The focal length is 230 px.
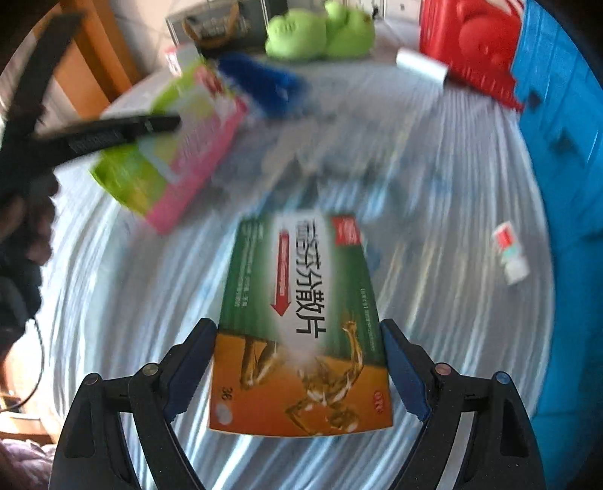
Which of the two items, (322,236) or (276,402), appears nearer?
(276,402)

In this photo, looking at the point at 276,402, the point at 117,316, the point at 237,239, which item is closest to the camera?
the point at 276,402

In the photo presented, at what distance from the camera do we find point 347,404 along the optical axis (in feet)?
0.29

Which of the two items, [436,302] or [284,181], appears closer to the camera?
[436,302]

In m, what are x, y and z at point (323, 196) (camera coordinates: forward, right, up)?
(0.192, 0.023, 0.051)

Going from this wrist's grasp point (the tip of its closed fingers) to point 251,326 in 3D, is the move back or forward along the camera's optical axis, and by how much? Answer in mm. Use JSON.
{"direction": "back", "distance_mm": 19}

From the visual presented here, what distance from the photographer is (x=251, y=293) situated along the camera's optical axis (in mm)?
122

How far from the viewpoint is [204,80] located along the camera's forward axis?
0.567 ft

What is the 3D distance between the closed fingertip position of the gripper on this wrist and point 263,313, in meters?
0.02

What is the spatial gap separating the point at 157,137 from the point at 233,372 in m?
0.19

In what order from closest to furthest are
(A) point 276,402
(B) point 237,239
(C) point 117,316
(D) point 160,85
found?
(A) point 276,402 < (B) point 237,239 < (C) point 117,316 < (D) point 160,85

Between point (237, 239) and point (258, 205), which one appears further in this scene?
point (258, 205)

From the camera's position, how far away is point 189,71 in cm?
15.9

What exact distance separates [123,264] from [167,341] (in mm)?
101

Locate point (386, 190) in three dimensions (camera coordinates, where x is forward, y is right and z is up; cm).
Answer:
(18.9, 7.9, 5.9)

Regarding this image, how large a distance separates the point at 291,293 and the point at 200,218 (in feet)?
0.41

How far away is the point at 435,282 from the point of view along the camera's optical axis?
0.15 m

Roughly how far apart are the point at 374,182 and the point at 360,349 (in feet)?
0.49

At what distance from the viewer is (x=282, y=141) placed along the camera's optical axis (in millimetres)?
227

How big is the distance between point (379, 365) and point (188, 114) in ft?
0.80

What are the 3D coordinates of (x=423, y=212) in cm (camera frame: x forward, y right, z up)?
(17.8, 10.9, 3.9)

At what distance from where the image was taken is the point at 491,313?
0.14m

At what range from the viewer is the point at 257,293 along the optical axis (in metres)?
0.12

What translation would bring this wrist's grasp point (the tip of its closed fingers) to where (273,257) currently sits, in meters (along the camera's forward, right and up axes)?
(0.007, -0.015, 0.036)

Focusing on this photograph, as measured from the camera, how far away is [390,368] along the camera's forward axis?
95 mm

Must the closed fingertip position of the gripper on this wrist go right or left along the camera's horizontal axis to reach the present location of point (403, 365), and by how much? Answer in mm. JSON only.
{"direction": "right", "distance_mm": 43}

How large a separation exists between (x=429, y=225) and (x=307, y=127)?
0.17 meters
